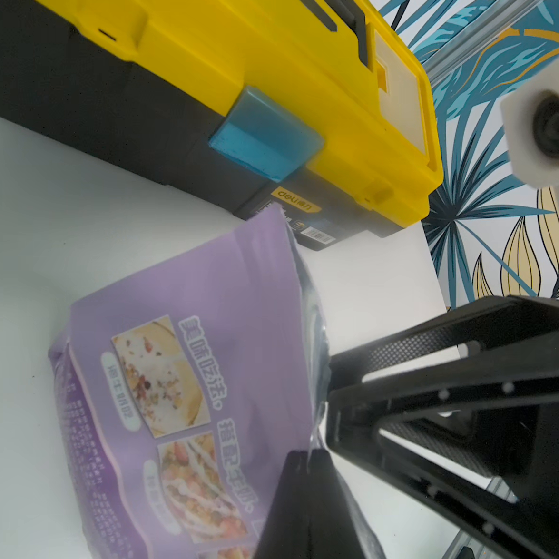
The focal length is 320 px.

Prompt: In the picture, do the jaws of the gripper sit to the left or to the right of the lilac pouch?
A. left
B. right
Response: B.

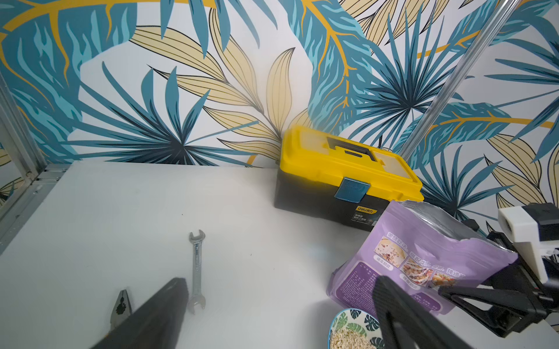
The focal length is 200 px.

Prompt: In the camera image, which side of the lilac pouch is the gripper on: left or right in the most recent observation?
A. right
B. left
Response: B.

